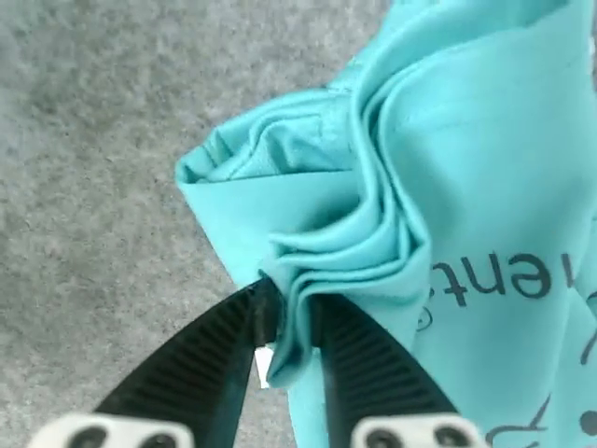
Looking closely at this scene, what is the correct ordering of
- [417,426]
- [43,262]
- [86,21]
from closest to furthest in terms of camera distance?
1. [417,426]
2. [86,21]
3. [43,262]

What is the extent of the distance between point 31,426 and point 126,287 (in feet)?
0.345

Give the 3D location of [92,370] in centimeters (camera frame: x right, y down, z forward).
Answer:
(-9.4, 7.0, 19.8)

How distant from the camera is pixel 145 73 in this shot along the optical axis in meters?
0.142

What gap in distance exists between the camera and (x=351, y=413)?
8.0 centimetres

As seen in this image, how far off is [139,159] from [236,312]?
0.075 m

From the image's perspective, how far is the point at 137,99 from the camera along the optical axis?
0.145 meters

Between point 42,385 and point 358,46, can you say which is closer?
point 358,46

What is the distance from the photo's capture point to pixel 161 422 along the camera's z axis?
77 millimetres

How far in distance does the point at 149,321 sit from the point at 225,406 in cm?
11.3

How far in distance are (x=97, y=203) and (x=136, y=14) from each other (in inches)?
2.73

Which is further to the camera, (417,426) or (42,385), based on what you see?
(42,385)

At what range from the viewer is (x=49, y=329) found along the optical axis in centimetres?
18.8

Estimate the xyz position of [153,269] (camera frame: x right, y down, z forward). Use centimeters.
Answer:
(-5.9, 2.0, 17.6)

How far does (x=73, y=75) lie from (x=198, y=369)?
10.8 centimetres

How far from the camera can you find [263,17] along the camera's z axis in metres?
0.135

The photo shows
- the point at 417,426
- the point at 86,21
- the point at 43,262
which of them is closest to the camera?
the point at 417,426

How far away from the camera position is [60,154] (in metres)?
0.152

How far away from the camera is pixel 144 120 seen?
14.8 centimetres

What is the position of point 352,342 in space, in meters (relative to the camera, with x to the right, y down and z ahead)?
(0.014, 0.029, 0.103)

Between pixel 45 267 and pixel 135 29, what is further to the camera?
pixel 45 267

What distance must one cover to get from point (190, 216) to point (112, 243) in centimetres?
3.4

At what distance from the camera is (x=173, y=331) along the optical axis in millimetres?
190
